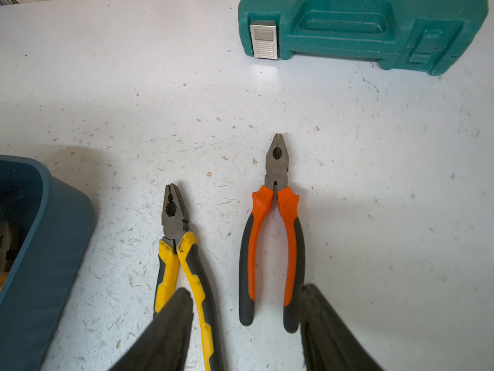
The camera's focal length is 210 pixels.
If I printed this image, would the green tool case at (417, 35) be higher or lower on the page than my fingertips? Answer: higher
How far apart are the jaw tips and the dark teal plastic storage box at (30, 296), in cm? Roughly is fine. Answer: 19 centimetres
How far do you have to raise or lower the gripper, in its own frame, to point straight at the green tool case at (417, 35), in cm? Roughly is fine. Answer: up 12 centimetres
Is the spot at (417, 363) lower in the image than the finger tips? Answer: yes
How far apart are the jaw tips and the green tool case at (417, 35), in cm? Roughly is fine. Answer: 28 centimetres
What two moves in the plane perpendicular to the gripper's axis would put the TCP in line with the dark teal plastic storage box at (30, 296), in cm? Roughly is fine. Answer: left 17 centimetres and down 6 centimetres
